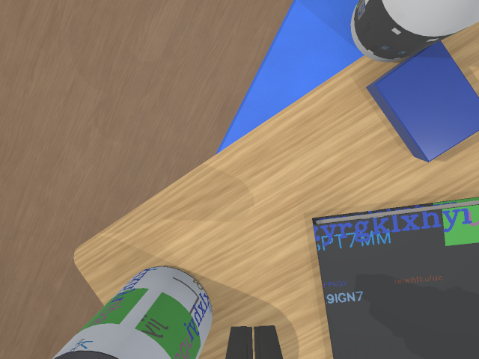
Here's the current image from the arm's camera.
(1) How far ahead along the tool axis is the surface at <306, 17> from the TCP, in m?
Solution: Around 0.127 m.
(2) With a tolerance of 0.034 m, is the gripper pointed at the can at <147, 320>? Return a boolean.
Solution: False
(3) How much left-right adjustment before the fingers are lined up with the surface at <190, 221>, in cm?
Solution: Left by 4.4 cm.
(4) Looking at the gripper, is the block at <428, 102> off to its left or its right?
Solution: Right.
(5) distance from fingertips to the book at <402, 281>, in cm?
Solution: Around 13.2 cm.
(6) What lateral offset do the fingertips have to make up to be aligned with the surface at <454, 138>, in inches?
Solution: Right by 4.6 in.
